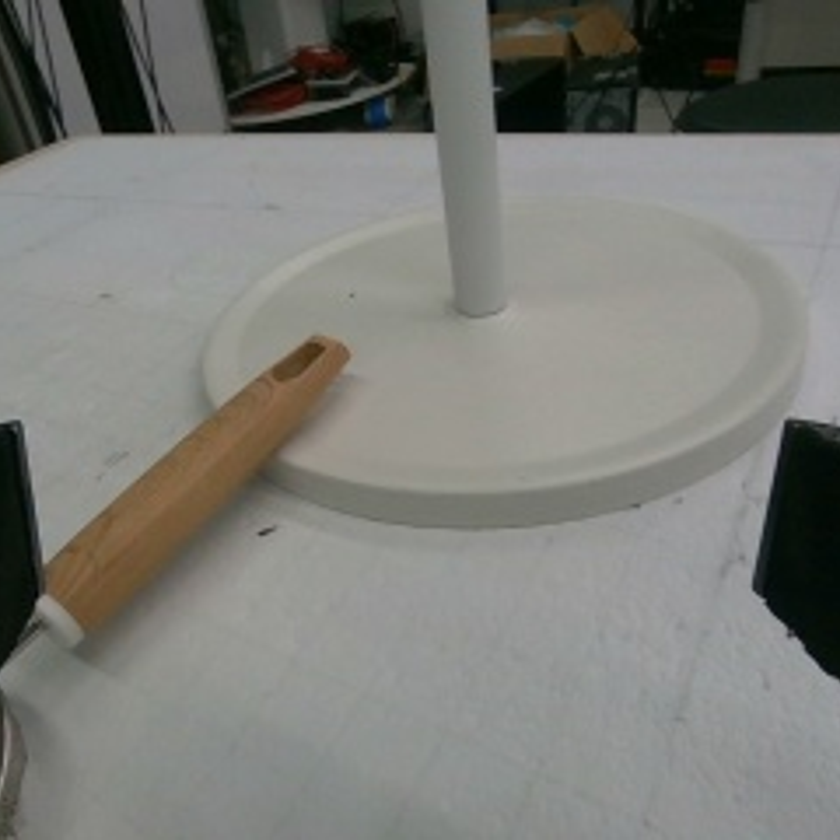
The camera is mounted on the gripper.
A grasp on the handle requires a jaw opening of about 0.020 m.
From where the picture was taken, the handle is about 0.182 m away.
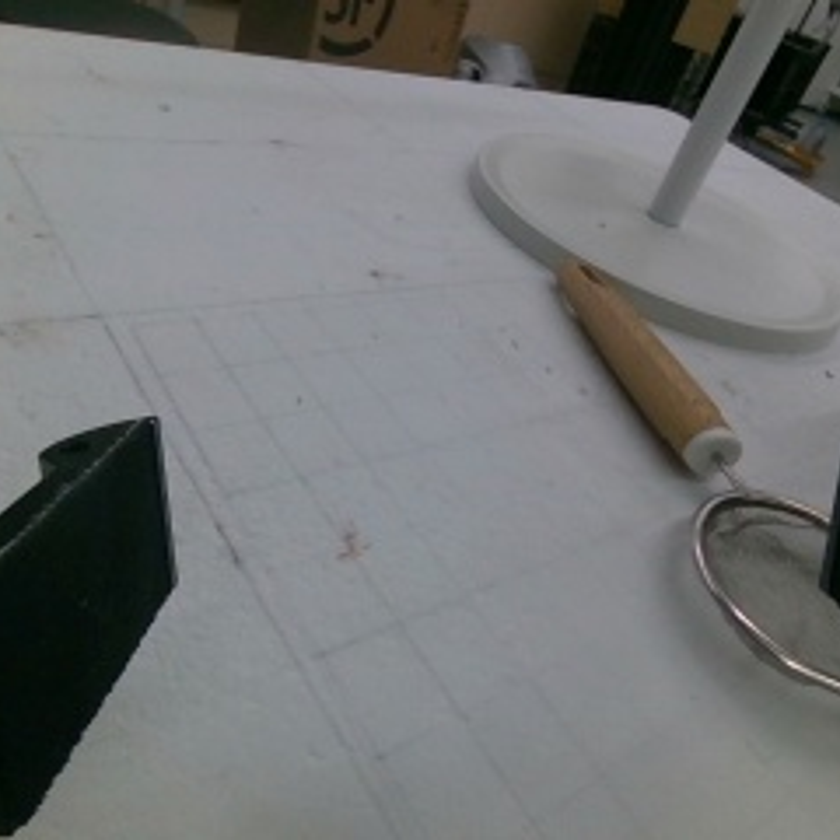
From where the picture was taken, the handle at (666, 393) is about 0.249 m away.
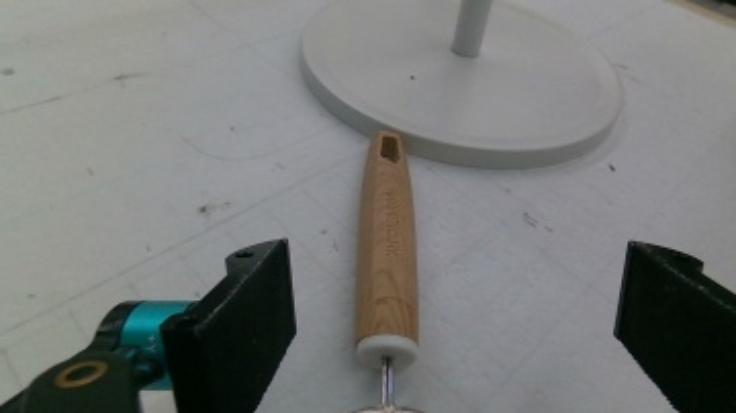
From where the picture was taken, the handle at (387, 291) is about 0.147 m away.
